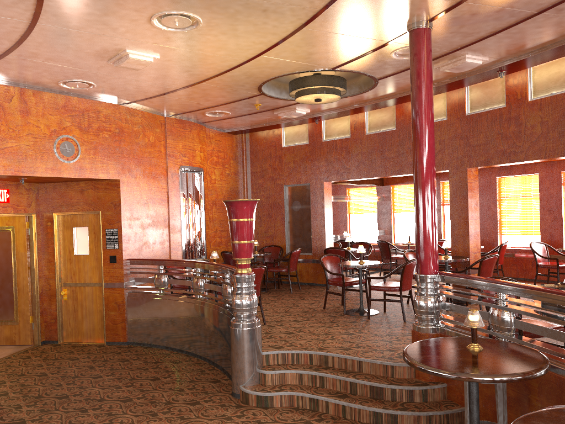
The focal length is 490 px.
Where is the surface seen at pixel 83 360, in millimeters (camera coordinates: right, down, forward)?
(-2648, 1889, 6514)

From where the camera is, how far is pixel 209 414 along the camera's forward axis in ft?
15.2

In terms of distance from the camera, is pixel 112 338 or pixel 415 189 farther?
pixel 112 338

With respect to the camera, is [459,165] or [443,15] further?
[459,165]

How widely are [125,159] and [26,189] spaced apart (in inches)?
59.2

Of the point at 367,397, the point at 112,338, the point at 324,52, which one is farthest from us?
the point at 112,338

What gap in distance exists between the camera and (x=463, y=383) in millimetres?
4257

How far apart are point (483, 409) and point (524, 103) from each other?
429cm

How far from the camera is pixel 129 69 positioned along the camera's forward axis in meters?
5.51

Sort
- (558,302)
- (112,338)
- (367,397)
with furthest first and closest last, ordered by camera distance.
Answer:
(112,338) > (367,397) > (558,302)

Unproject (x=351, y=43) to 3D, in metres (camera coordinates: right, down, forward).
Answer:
(0.71, -1.82, 5.08)

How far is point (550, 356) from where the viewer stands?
3.47 m

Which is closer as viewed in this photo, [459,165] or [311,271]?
[459,165]

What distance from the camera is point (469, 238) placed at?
7370 mm

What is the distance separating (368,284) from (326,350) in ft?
5.47

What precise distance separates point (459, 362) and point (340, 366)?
2.28 m

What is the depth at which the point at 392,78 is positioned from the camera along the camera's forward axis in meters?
6.49

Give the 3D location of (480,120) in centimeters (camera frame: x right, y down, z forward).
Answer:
(289, -143, 714)

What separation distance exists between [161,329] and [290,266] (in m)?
2.86

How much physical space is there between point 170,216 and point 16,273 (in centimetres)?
246

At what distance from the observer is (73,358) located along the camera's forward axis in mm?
6633

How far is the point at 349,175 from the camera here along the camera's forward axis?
9.17 meters

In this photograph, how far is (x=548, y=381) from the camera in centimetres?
339
